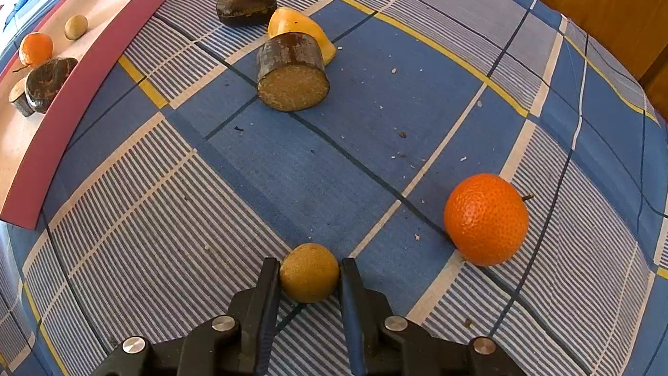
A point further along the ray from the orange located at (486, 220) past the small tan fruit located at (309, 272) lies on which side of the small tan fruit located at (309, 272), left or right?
Left

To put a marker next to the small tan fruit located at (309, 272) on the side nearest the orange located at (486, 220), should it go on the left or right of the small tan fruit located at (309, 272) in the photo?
Right

